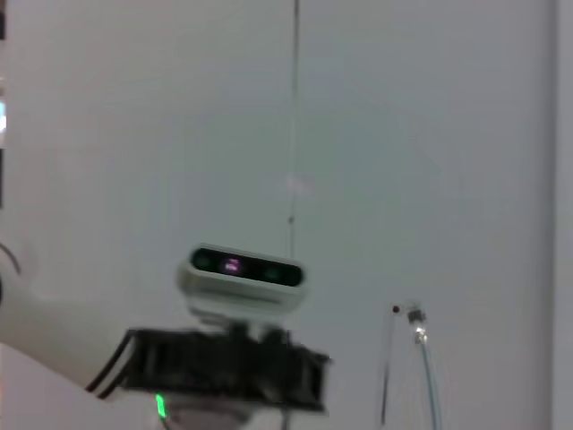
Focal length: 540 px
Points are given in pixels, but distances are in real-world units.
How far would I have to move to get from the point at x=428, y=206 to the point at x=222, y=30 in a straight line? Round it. My estimate is 37cm.
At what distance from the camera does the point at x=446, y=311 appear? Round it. The camera is 75cm from the point at x=446, y=311.
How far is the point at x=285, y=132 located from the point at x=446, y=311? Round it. Close to 33cm.
